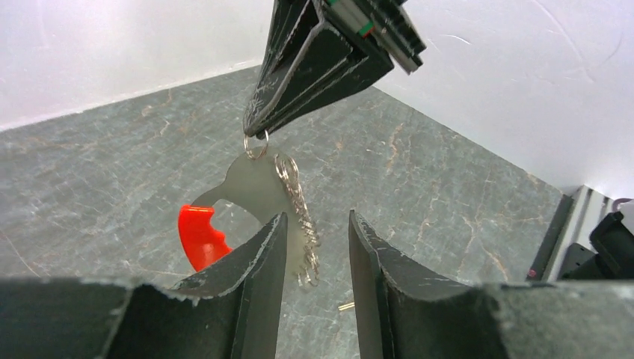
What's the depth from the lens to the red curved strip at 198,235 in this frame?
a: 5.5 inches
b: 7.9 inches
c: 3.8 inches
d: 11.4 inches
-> b
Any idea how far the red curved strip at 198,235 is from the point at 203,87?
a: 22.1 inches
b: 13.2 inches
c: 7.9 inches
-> a
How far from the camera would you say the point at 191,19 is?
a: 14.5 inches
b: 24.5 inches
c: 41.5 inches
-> b
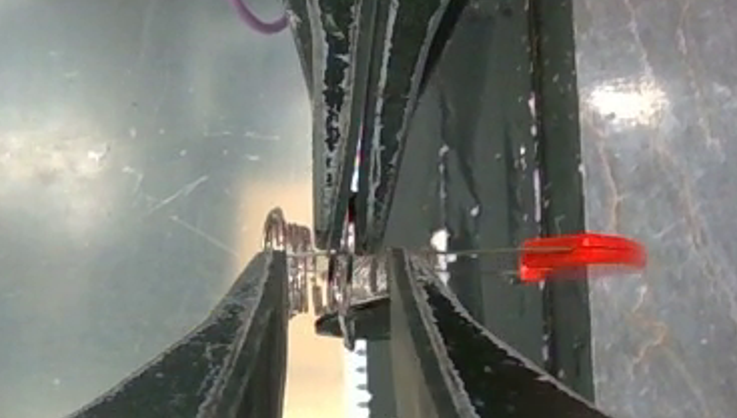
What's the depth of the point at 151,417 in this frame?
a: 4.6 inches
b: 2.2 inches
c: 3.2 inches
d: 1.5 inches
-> c
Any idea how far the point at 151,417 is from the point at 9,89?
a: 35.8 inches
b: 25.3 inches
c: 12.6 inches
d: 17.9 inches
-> b
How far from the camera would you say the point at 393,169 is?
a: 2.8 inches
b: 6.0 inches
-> b
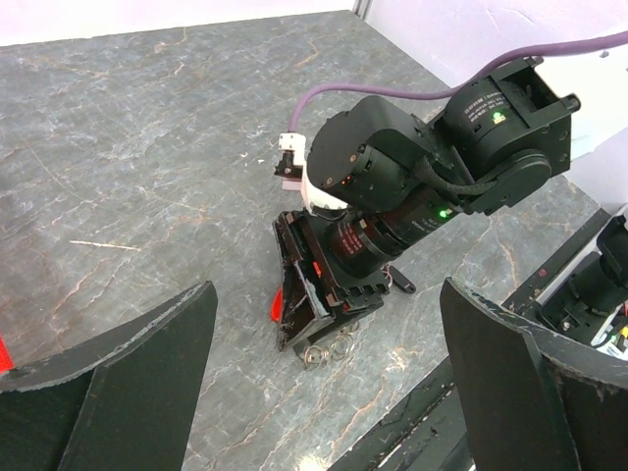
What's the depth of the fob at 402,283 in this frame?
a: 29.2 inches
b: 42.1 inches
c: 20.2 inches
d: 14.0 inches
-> c
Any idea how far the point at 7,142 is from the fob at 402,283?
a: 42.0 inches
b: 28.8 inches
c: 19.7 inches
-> c
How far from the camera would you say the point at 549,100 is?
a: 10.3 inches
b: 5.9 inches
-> a
